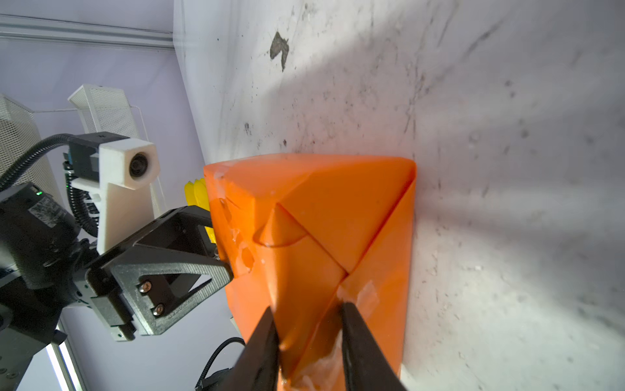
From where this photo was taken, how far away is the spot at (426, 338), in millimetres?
I'd estimate 128 millimetres.
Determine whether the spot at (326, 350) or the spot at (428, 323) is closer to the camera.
The spot at (326, 350), I think.
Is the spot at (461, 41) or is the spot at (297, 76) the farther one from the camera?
Looks like the spot at (297, 76).
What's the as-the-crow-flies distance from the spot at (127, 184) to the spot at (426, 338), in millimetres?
approx 230 millimetres
